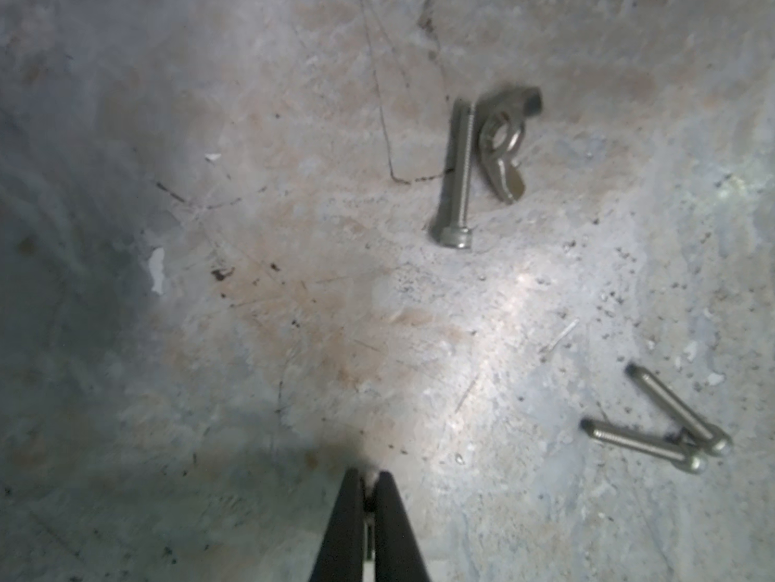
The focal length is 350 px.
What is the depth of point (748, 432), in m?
0.117
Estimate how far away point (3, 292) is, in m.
0.094
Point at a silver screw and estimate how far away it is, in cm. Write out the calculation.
Pixel: (709, 435)
Opposite edges: (625, 369), (728, 452)
Size in the image = sqrt((728 - 625)^2 + (452 - 369)^2) = 132 px
Physical size: about 4.1 cm
Distance = focal length * physical size / size in the image = 350 * 4.1 / 132 = 10.9 cm
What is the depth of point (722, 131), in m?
0.100
